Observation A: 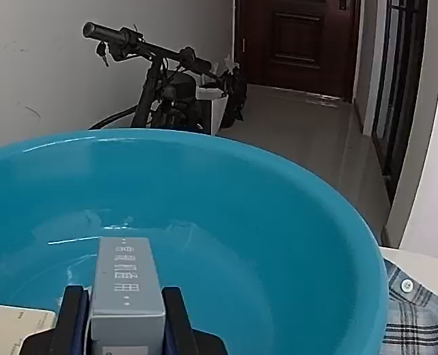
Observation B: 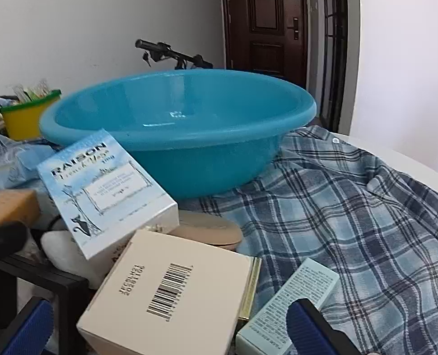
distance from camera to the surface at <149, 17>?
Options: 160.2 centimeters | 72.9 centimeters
160.2 centimeters
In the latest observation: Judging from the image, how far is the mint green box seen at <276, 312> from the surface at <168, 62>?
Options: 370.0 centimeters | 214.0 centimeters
214.0 centimeters
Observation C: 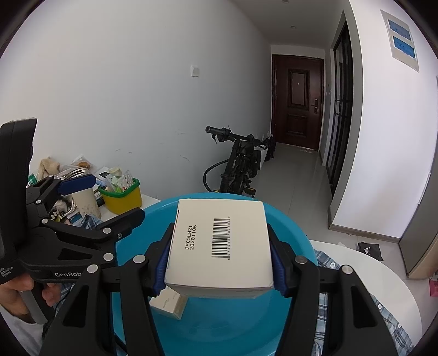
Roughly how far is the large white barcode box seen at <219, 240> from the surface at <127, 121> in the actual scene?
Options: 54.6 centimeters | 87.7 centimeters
87.7 centimeters
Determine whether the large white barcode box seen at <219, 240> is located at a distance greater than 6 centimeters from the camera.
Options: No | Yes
Yes
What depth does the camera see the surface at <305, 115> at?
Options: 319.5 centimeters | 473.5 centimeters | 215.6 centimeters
319.5 centimeters
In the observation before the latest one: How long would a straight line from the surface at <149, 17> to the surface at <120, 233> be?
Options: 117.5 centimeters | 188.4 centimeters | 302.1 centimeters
188.4 centimeters
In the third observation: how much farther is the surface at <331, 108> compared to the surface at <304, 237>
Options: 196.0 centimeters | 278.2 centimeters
196.0 centimeters
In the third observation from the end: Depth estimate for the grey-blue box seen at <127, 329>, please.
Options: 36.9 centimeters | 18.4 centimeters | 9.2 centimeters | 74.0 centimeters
9.2 centimeters
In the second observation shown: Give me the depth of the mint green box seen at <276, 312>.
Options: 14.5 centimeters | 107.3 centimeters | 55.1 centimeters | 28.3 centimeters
14.5 centimeters
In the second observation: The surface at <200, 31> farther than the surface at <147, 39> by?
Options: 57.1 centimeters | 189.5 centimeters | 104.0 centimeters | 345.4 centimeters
104.0 centimeters
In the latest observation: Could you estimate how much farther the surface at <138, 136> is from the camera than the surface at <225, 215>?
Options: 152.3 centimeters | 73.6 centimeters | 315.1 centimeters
73.6 centimeters
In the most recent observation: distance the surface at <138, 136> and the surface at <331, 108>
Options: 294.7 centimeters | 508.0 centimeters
294.7 centimeters
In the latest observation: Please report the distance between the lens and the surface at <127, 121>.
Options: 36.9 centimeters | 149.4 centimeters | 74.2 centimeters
74.2 centimeters
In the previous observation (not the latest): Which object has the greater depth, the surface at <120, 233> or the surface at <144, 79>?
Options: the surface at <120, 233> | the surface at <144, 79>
the surface at <144, 79>
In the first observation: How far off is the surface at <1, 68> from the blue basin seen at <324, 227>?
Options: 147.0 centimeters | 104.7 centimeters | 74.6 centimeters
104.7 centimeters
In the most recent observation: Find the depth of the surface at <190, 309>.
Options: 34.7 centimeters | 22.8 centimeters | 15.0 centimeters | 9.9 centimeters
22.8 centimeters
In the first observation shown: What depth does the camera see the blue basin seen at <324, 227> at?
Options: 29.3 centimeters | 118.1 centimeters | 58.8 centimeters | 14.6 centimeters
29.3 centimeters
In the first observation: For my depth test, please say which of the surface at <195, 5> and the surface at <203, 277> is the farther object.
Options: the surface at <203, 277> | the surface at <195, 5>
the surface at <195, 5>
